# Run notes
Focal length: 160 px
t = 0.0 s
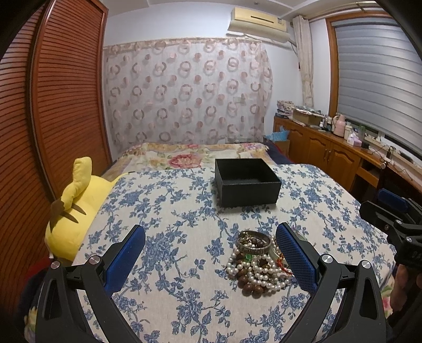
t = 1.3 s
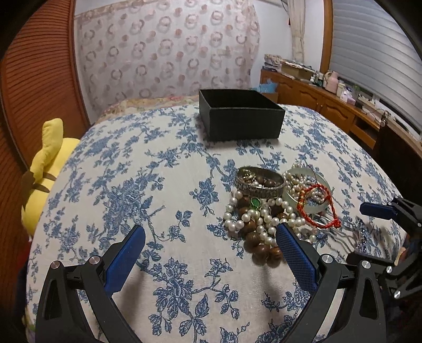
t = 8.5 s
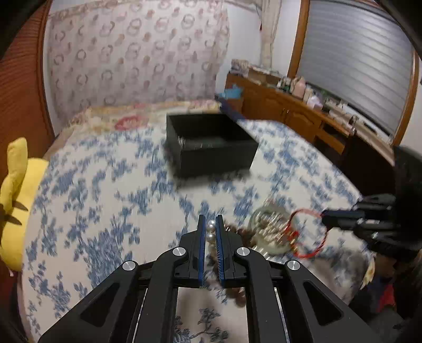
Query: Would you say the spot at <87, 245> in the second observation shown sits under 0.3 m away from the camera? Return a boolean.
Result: True
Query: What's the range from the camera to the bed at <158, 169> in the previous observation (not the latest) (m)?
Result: 0.207
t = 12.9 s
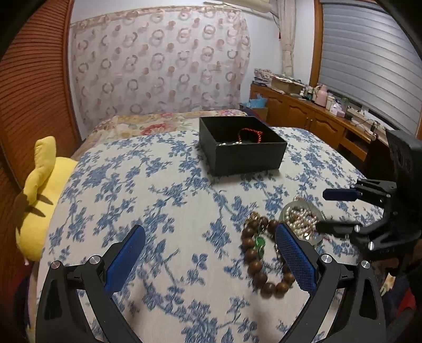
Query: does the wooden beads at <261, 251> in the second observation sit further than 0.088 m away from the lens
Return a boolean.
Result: True
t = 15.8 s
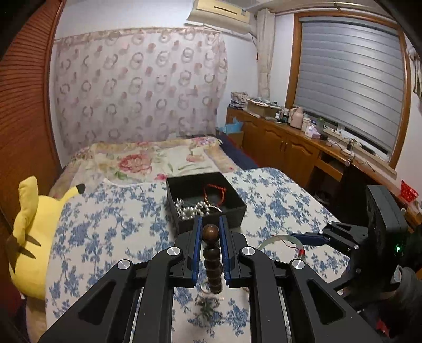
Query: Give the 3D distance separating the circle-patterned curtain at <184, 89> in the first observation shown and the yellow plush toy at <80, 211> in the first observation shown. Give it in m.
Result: 1.919
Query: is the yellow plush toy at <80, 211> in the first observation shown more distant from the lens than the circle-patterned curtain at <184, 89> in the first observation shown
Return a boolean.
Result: False
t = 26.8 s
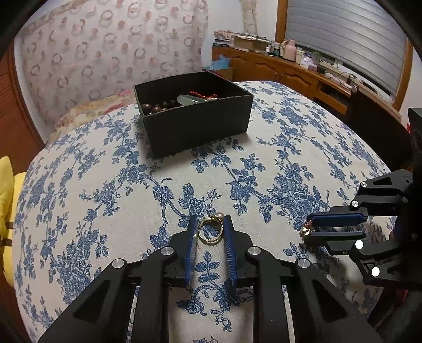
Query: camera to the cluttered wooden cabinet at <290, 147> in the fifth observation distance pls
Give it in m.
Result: 1.425
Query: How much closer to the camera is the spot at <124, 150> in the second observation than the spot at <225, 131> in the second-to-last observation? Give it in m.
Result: 1.733
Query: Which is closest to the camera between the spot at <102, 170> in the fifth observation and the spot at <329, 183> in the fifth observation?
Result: spot at <102, 170> in the fifth observation
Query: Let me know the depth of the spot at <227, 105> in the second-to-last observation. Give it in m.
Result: 2.245
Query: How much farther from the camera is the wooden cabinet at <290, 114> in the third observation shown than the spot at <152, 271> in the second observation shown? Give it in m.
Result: 1.211
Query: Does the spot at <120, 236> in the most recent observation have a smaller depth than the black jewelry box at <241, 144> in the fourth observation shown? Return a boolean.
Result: True
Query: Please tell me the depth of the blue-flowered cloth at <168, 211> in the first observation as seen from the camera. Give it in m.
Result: 0.323
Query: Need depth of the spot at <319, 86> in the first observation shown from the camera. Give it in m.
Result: 1.555
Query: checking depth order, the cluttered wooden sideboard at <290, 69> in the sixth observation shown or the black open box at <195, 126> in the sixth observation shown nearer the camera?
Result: black open box
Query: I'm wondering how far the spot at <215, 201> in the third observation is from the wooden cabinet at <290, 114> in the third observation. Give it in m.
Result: 1.488
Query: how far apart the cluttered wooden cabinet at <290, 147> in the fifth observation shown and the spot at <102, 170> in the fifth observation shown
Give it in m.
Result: 1.601
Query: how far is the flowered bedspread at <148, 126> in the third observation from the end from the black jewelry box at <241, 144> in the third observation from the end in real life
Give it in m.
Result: 1.087
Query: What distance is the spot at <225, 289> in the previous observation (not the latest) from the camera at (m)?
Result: 0.207
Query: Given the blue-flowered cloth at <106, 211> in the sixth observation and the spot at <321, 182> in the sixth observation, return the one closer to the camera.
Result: blue-flowered cloth at <106, 211> in the sixth observation
